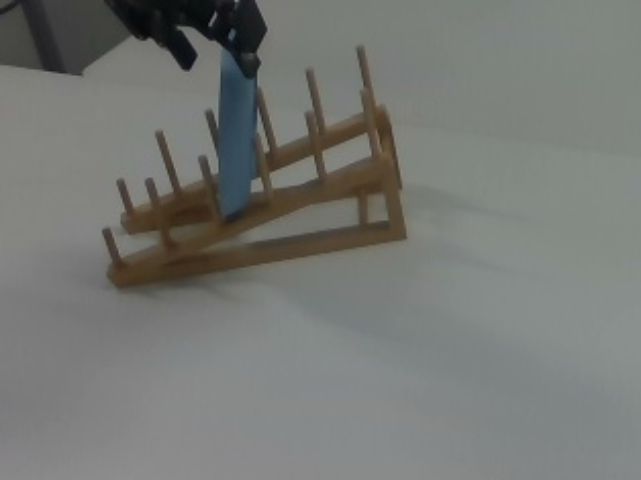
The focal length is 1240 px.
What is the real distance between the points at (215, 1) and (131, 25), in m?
0.112
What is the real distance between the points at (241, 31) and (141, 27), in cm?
11.6
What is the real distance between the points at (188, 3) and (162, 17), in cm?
3.4
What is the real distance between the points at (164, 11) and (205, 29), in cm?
4.0
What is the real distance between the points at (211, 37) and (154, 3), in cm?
7.0
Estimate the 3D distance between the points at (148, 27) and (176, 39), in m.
0.028
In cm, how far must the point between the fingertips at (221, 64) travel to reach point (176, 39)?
4.7
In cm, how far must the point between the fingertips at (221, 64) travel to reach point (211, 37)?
7.2
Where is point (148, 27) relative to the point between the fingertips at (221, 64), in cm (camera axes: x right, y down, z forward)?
-6.3, -3.1, -2.4
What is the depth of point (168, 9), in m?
1.094
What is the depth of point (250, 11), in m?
1.084
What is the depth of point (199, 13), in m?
1.084
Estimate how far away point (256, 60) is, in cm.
114.4
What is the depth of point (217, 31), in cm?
109.9
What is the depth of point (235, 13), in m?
1.063
